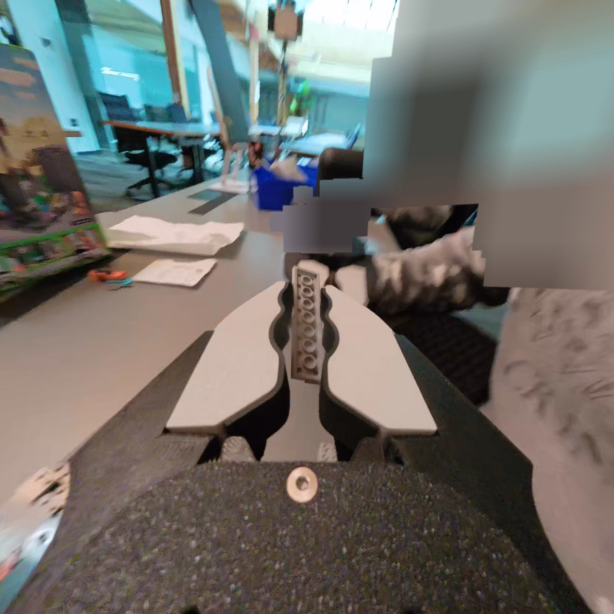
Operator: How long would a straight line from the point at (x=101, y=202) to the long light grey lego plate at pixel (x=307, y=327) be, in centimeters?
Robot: 371.8 centimeters.
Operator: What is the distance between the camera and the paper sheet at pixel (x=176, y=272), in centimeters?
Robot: 43.3 centimeters.
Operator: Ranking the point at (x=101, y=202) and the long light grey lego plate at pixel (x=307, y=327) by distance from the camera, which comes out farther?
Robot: The point at (x=101, y=202).
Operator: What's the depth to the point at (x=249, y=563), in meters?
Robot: 0.040 meters.
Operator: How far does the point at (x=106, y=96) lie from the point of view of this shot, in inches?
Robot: 109.5 inches.
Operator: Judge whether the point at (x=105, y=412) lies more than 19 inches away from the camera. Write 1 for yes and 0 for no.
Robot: 0
